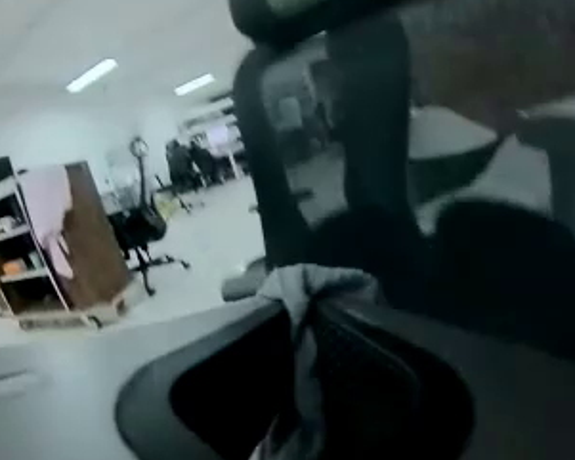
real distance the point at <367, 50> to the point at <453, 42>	3.7 inches
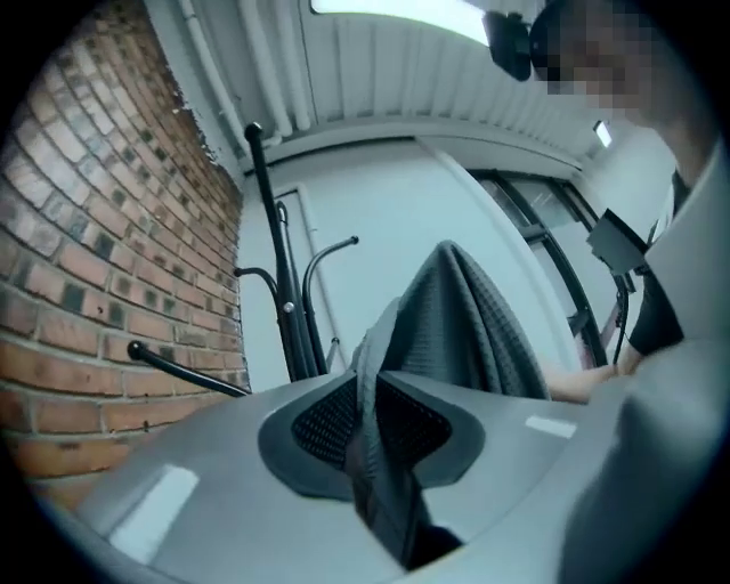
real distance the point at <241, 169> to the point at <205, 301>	40.6 inches
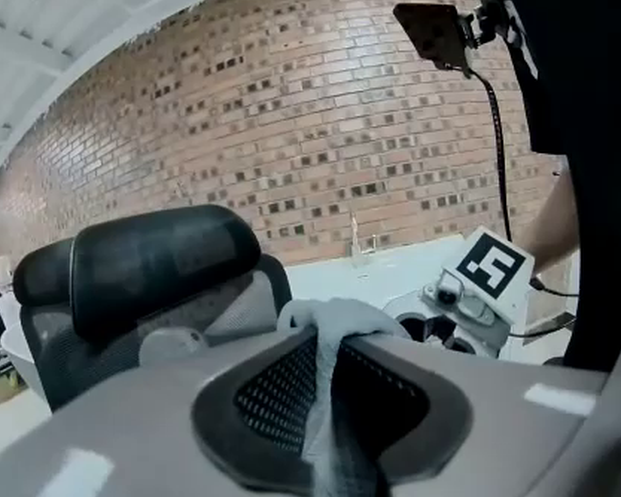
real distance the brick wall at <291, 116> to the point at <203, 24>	33.2 inches
